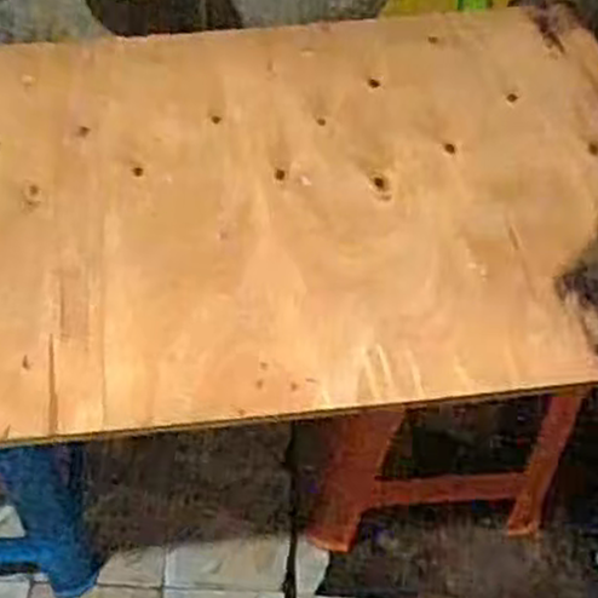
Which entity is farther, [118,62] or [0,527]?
[0,527]

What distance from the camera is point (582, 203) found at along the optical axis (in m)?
1.048

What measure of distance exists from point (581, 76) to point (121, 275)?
644 millimetres

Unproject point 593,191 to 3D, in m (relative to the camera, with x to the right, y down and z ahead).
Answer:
(0.319, -0.119, 1.068)

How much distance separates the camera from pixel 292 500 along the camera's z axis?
153.4 centimetres

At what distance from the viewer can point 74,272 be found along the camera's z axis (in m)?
0.944

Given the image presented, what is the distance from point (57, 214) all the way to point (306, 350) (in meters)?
0.309

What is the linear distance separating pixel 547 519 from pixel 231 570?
518mm

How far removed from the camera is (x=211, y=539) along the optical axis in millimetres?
1490

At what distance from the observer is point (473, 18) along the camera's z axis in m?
1.238

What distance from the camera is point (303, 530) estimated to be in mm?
1535

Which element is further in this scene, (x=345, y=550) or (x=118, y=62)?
(x=345, y=550)

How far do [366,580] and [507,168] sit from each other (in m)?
0.731

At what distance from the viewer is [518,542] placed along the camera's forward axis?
156.3 centimetres

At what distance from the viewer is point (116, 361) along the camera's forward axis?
2.921ft

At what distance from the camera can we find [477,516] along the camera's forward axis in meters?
1.573

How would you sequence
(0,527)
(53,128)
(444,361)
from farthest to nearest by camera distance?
(0,527)
(53,128)
(444,361)

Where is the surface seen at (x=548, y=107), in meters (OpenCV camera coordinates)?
(0.300, -0.234, 1.169)

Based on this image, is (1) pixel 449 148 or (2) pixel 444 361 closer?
(2) pixel 444 361

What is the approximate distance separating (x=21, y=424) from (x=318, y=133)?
48.7 cm

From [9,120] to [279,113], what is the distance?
0.317 meters

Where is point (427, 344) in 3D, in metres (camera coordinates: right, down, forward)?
(0.123, 0.043, 0.939)

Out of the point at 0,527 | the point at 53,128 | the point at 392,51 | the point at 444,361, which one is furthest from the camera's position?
the point at 0,527
